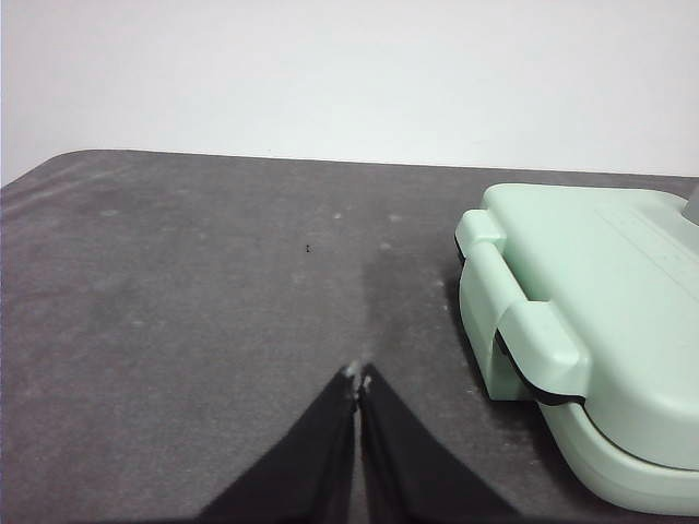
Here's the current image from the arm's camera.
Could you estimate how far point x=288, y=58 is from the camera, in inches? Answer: Estimated at 25.4 in.
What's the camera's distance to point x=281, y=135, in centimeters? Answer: Maybe 69.5 cm.
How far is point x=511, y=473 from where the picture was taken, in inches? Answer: I'd estimate 10.3 in.
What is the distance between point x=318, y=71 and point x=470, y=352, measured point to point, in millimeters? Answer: ~459 mm
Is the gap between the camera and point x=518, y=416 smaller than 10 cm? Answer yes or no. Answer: No.
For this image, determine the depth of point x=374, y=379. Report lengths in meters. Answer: It's roughly 0.107 m from the lens.
